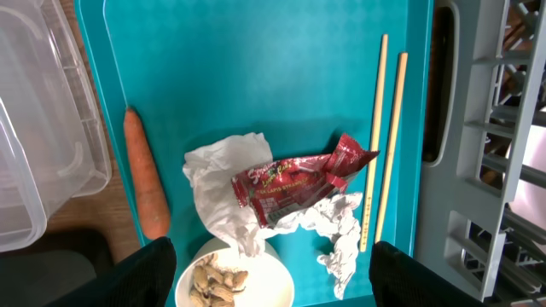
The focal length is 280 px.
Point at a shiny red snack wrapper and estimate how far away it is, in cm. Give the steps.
Pixel: (283, 186)
Endpoints: (241, 205), (376, 155)
Apparent size = √((376 − 241)² + (205 − 155)²) = 144 px
Physical size ≈ 13.3 cm
Depth = focal length × physical size / apparent size = 280 × 13.3 / 144 = 25.9 cm
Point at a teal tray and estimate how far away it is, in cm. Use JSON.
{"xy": [226, 67], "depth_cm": 25.3}
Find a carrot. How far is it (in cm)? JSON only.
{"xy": [154, 216], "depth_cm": 26.2}
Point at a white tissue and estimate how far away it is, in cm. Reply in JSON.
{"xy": [218, 160], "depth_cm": 26.4}
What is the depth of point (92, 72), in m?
0.230
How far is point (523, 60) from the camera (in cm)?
18.9
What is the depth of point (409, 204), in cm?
30.9
